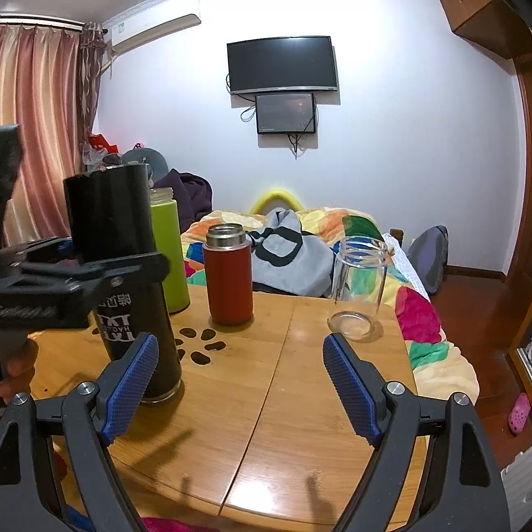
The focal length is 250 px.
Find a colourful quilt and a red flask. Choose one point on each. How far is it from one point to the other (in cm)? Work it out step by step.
Colourful quilt: at (326, 229), depth ≈ 91.2 cm
Red flask: at (228, 274), depth ≈ 30.7 cm
Difference across the image ≈ 38.3 cm
Depth difference = 91.2 - 30.7 = 60.5 cm
Distance = √(difference across the image² + depth difference²) = √(38.3² + 60.5²) = 71.6 cm
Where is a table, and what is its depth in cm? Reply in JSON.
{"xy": [285, 401], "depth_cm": 21.2}
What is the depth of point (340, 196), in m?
1.622
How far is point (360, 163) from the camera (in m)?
1.469
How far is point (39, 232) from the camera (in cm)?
141.2
